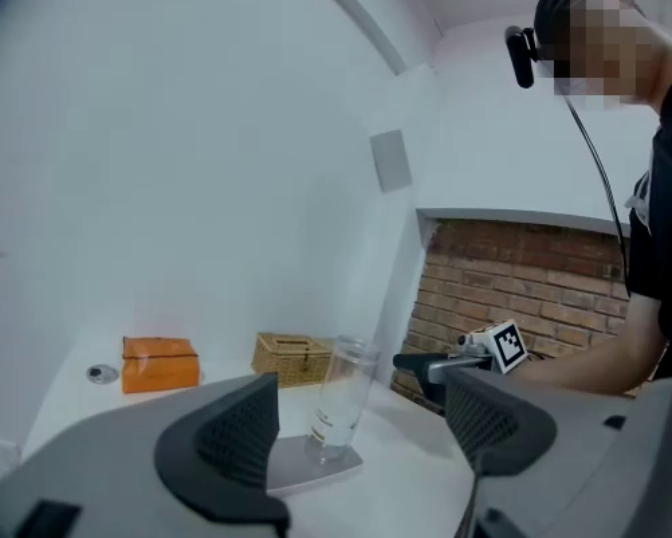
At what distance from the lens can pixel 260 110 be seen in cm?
46.6

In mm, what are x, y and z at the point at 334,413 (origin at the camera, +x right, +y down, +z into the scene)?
(-8, 206, 252)

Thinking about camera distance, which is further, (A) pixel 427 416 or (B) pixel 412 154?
(B) pixel 412 154

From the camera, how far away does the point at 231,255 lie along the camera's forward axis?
49.7cm

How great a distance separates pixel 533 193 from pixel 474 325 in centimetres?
49.4

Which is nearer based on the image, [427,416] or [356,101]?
[427,416]

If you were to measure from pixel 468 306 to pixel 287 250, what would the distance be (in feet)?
2.144

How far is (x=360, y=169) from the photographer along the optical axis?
2.371 ft

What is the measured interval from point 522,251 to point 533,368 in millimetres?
535

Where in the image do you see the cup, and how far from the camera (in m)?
(340,397), 0.253 m

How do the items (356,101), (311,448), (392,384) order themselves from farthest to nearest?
(392,384), (356,101), (311,448)

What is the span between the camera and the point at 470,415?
0.056 meters

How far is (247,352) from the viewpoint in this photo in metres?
0.547

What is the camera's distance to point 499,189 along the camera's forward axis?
527 millimetres

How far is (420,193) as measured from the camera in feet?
2.436

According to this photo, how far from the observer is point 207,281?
0.465 meters

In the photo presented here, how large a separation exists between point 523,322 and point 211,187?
3.215 ft

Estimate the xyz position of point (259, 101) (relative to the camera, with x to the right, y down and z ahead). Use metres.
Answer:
(-0.219, -0.450, 0.456)
